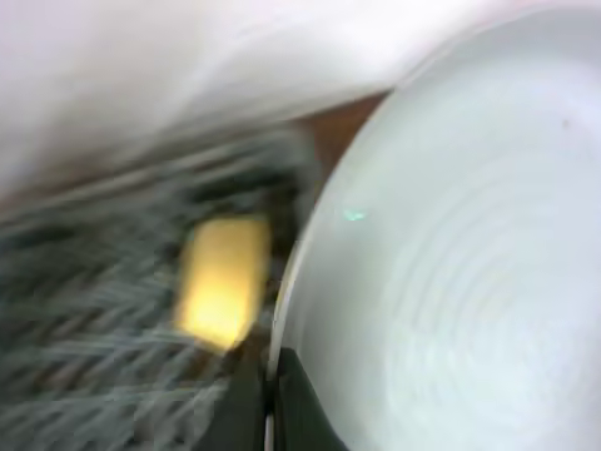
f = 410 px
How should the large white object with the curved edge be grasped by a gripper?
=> It should be grasped gently but securely by its rim and kept steady while it is being moved.
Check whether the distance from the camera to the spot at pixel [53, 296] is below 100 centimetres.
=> yes
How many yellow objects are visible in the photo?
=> There is one yellow object visible.
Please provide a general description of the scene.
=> A large, smooth white item with a curved edge fills the right side of the view, with a dark gripper tip at its rim. To the left is a blurry dark grey, ridged or slatted structure with a yellow item on it, and a pale surface extends across the top.
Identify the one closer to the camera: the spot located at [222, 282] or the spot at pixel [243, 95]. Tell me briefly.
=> Looks like the spot located at [222, 282].
